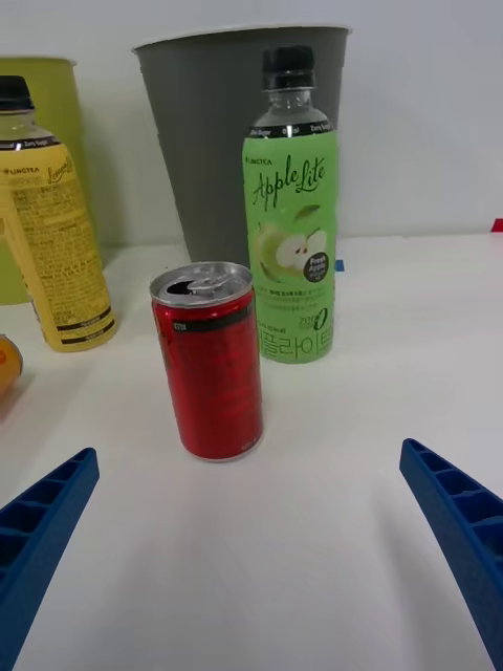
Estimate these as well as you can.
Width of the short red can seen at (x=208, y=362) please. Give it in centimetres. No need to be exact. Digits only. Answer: 5
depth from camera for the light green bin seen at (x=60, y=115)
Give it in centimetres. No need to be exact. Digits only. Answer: 41
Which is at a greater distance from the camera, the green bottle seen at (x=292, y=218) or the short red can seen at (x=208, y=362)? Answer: green bottle
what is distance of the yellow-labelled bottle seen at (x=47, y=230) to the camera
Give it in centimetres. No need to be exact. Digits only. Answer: 30
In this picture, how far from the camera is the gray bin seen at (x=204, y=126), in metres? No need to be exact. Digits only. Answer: 0.35
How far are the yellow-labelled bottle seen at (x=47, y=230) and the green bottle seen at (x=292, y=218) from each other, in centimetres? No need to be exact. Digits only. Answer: 18
